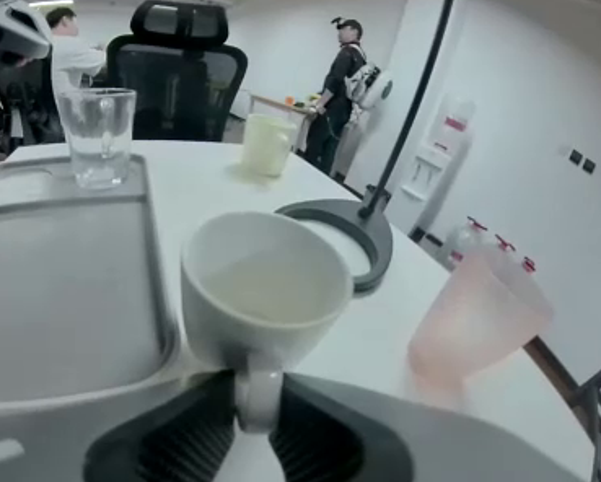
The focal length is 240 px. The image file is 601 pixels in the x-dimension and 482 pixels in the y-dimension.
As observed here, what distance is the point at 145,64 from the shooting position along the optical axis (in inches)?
25.90

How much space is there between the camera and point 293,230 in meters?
0.14

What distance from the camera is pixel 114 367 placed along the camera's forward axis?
0.09m

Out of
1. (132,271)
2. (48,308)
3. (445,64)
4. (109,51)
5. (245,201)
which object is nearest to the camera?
(48,308)

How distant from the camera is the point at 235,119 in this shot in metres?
3.41

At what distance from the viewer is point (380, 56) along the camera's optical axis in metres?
2.32

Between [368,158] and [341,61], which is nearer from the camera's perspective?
[341,61]

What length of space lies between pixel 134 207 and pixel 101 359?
162 millimetres

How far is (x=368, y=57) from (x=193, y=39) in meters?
2.45

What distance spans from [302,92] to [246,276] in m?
3.64

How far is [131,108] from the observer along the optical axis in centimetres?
19.4

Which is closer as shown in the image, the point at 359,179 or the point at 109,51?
the point at 109,51

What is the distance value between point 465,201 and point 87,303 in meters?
2.47

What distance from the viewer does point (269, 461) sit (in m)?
0.10

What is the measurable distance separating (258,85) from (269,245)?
4.44 metres

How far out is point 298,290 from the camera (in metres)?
0.14

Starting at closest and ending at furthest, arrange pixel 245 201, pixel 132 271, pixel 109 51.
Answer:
pixel 132 271 → pixel 245 201 → pixel 109 51

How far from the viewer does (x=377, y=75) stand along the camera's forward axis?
2.06m

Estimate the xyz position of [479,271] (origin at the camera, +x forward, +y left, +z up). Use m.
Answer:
(0.159, -0.128, -0.020)

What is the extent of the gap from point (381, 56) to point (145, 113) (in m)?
2.63

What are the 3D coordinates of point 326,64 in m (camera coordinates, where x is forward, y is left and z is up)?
(2.787, -0.396, 2.232)

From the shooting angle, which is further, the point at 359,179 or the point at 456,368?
the point at 359,179

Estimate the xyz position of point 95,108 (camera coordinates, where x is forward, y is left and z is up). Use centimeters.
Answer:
(15.8, 17.7, 12.4)
